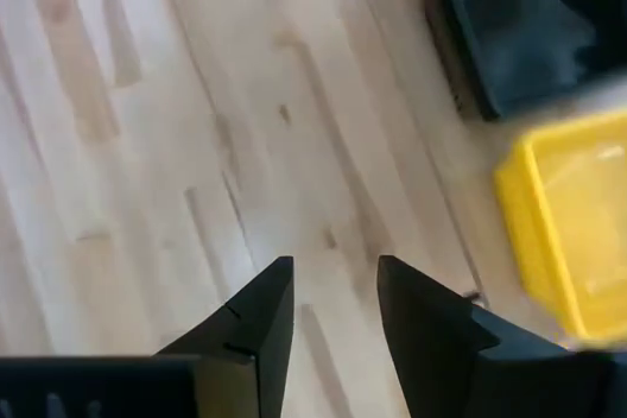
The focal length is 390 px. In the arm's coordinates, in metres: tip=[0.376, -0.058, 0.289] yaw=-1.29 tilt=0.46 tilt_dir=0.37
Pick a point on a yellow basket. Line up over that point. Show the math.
Yellow basket: at (594, 173)
Going straight down, the gripper lands at: (331, 261)
Error right in the image: about 0.283 m
Error up in the image: about 0.094 m
Image right, in the arm's axes = (cos(yaw), sin(yaw)) = (cos(-1.29), sin(-1.29)) = (0.277, -0.961)
Image up, in the arm's axes = (-sin(yaw), cos(yaw)) = (0.961, 0.277)
Move = error right * image right + error up * image up = 0.283 * (0.277, -0.961) + 0.094 * (0.961, 0.277) = (0.169, -0.246) m
Target = tip + move = (0.376, -0.058) + (0.169, -0.246) = (0.545, -0.304) m
Distance to move = sqrt(0.169^2 + (-0.246)^2) = 0.298 m
Already lined up (within 0.02 m)? 0.298 >= 0.02, so no
